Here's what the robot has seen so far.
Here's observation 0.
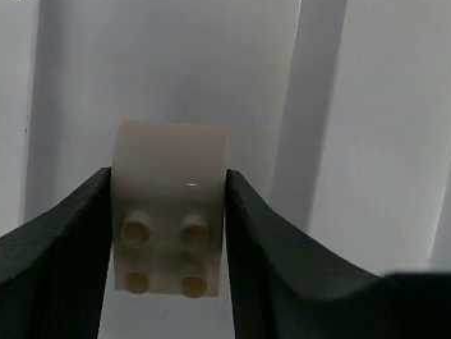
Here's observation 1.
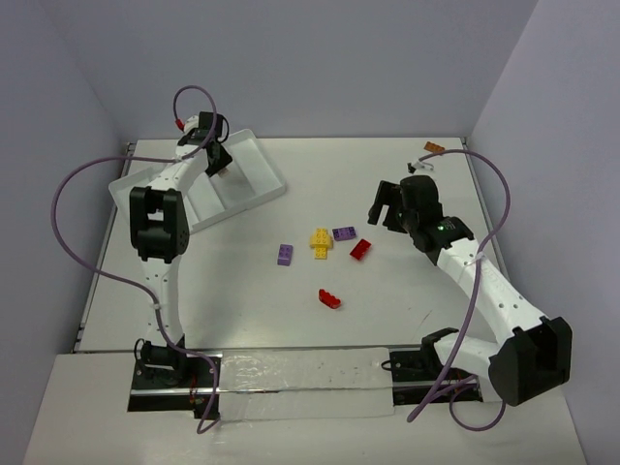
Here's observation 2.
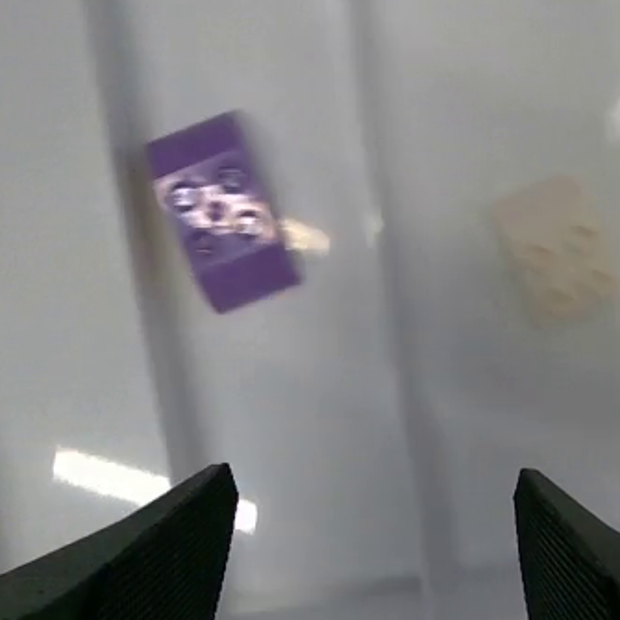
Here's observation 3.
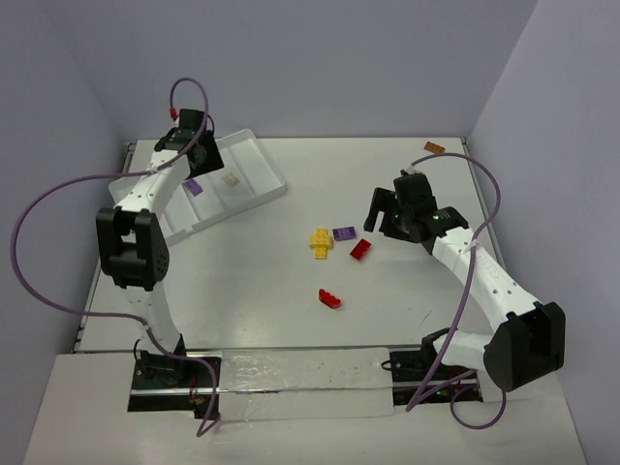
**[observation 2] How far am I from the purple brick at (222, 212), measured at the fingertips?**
Estimated at 13.5 cm.

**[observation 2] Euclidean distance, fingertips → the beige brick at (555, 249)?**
It measures 12.9 cm.

